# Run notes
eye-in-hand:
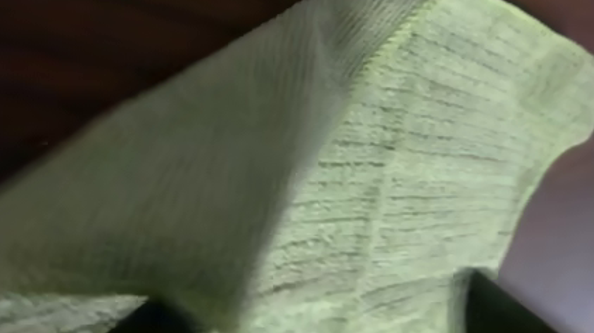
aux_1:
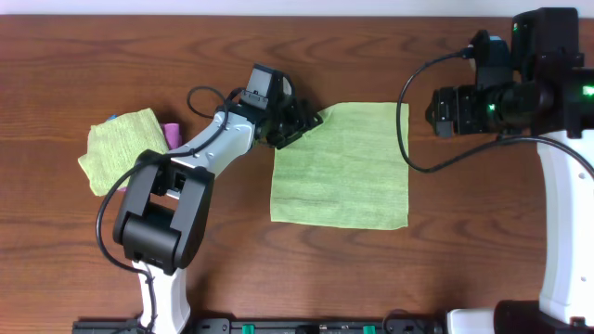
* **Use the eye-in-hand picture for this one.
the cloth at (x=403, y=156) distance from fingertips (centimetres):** 11
